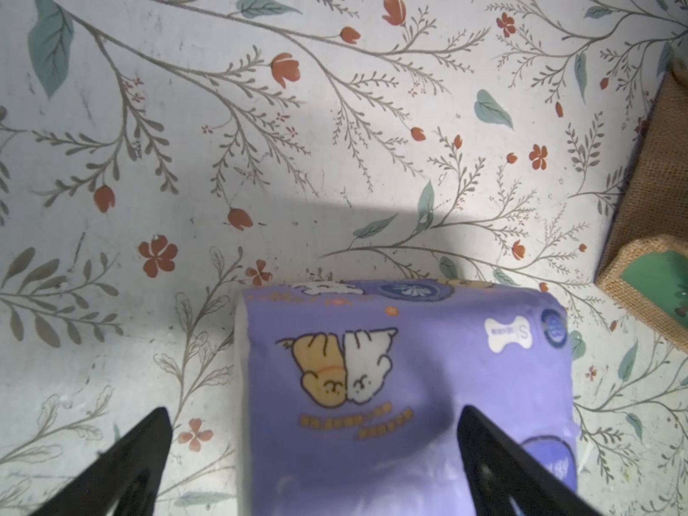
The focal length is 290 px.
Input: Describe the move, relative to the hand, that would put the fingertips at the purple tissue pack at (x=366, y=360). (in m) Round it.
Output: right by 0.02 meters, then up by 0.02 meters, then forward by 0.01 meters
